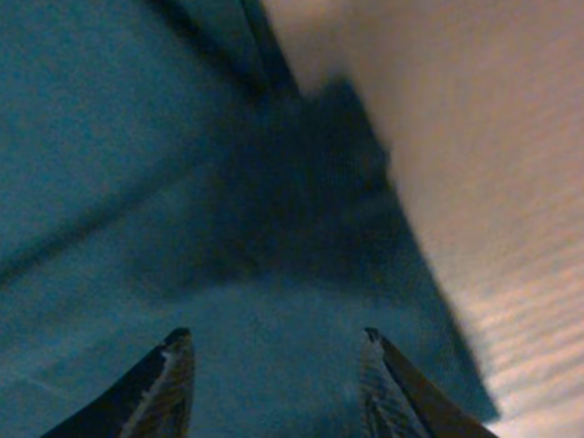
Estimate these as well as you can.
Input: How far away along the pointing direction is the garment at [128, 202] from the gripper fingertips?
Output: about 2.4 in
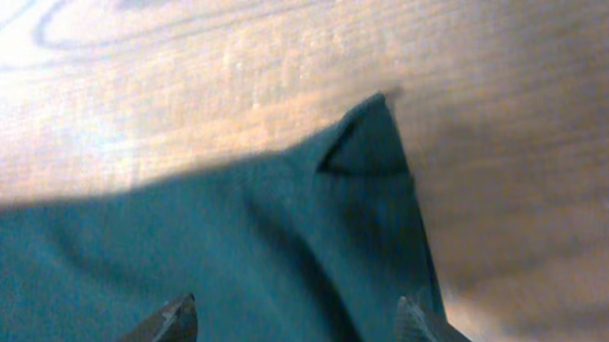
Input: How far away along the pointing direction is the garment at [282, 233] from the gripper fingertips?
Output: about 3.3 in
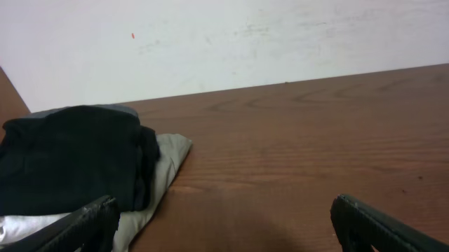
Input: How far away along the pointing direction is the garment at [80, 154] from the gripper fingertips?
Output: about 5.6 in
